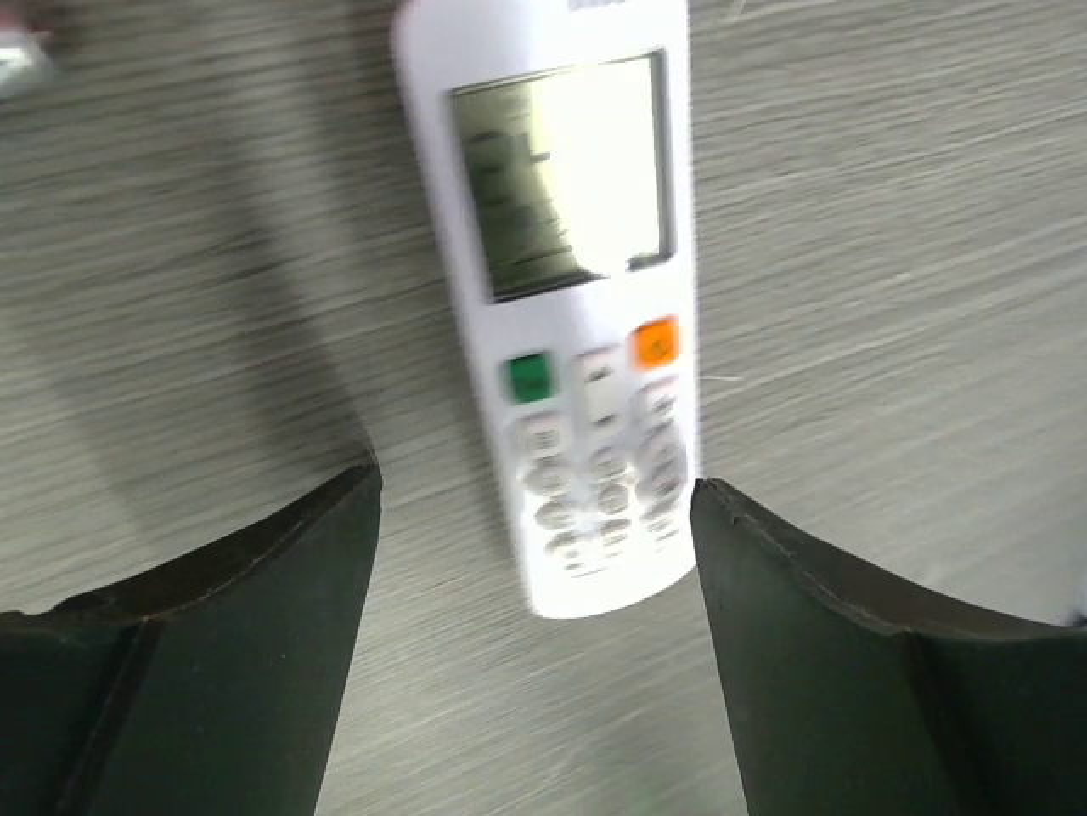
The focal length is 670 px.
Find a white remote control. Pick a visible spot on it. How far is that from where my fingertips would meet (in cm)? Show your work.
Where the fingertips would meet: at (533, 488), depth ≈ 14.9 cm
White remote control: at (549, 106), depth ≈ 10.9 cm
Forward = object depth − fingertip depth = 10.9 − 14.9 = -4.0 cm
Right of the fingertips ≈ 0.3 cm
Down from the fingertips ≈ -6.7 cm
Distance = √(forward² + right² + down²) = √((-4.0)² + 0.3² + (-6.7)²) = 7.8 cm
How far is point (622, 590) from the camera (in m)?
0.171
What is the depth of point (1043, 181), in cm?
18.9
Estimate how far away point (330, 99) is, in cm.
11.1
